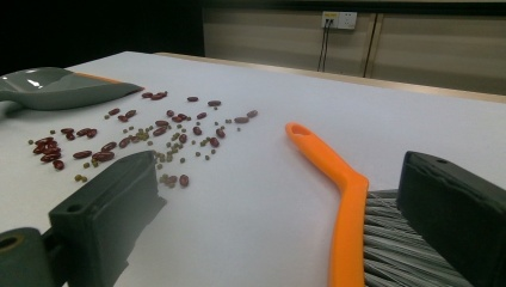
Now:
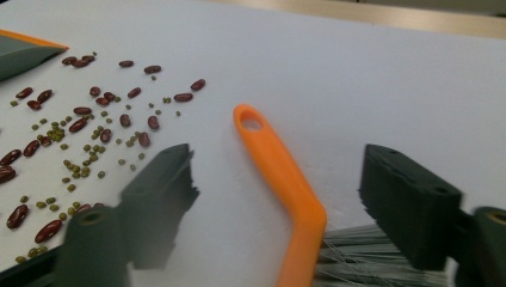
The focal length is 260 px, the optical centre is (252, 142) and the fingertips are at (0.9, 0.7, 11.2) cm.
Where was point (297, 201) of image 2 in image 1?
[344, 174]
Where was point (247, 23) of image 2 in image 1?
[285, 81]
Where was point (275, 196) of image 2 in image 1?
[323, 175]
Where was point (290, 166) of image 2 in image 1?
[335, 155]
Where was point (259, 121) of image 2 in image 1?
[306, 131]
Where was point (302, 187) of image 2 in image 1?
[346, 167]
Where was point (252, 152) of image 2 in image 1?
[303, 149]
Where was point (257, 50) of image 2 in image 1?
[295, 96]
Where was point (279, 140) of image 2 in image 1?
[324, 142]
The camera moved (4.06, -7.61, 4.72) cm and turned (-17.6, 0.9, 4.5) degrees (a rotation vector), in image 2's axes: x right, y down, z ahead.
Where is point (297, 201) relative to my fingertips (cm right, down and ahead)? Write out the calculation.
In image 1: (344, 174)
Lens distortion: small
Without the rotation = (344, 174) rotated by (17.6, -0.9, -4.5) degrees = (340, 86)
Shift in y = 86 - 201 = -115 px
Pixels from centre = 86 - 142 = -56 px
Depth = (focal length · move down - pixels from centre · move ahead) / shift = (260 · (-7.61) - (-56) · 4.72) / (-115) = (-1978.6 - (-264.32)) / (-115) = -1714.28 / (-115) = 14.9 cm
Right of the camera = (x - centre x) · depth / focal length = (297 - 252) · 14.9 / 260 = 2.6 cm
Down from the camera = (y - centre y) · depth / focal length = (201 - 142) · 14.9 / 260 = 3.4 cm
From the fingertips = (right, down, depth) - fingertips = (2.6, 3.4, 14.9) - (0.9, 0.7, 11.2) = (1.7, 2.7, 3.7) cm
Between the fingers? no
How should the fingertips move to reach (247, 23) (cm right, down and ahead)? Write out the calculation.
In image 1: (285, 81)
Lens distortion: small
Without the rotation = (285, 81) rotated by (17.6, -0.9, -4.5) degrees = (276, -15)
Shift in y = -15 - 23 = -38 px
Pixels from centre = -15 - 142 = -157 px
Depth = (focal length · move down - pixels from centre · move ahead) / shift = (260 · (-7.61) - (-157) · 4.72) / (-38) = (-1978.6 - (-741.04)) / (-38) = -1237.56 / (-38) = 32.6 cm
Right of the camera = (x - centre x) · depth / focal length = (247 - 252) · 32.6 / 260 = -0.6 cm
Down from the camera = (y - centre y) · depth / focal length = (23 - 142) · 32.6 / 260 = -14.9 cm
From the fingertips = (right, down, depth) - fingertips = (-0.6, -14.9, 32.6) - (0.9, 0.7, 11.2) = (-1.5, -15.6, 21.4) cm
Between the fingers? no
